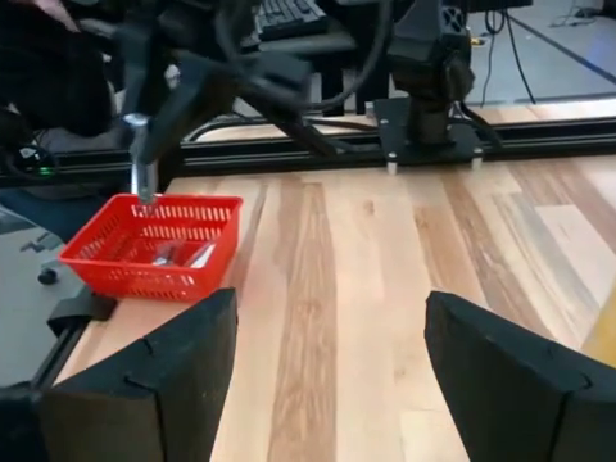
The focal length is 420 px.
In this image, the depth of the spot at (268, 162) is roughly 58.3 cm.
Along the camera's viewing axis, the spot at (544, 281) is 38.3 cm out.
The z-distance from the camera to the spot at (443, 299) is 9.8 cm.
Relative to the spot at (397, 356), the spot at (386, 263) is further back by 8.6 cm.
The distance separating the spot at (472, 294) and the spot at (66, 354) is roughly 36.4 cm.
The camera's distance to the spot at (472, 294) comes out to 37.7 cm.
